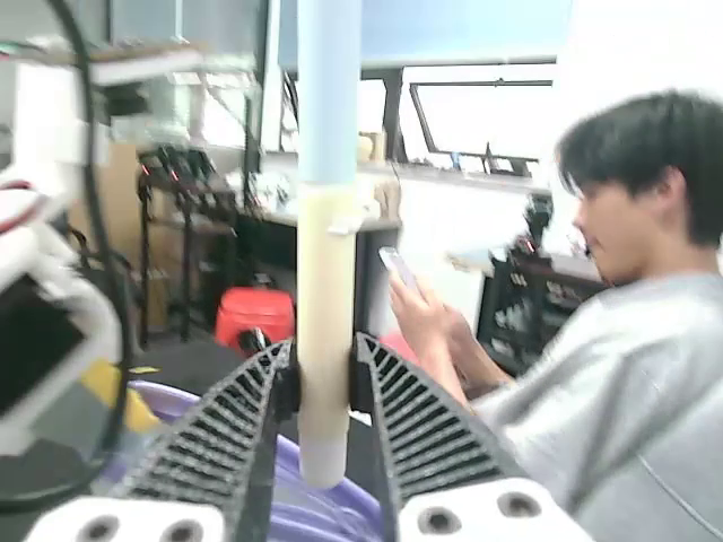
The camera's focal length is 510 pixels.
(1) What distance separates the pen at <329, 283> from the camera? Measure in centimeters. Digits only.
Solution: 11.5
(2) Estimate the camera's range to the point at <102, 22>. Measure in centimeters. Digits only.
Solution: 293.7
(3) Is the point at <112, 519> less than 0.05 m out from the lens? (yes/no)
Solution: No.
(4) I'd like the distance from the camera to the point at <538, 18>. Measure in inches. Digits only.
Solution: 79.8
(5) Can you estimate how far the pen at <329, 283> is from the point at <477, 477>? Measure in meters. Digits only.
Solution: 0.051
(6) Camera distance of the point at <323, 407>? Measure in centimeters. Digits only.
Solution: 12.5
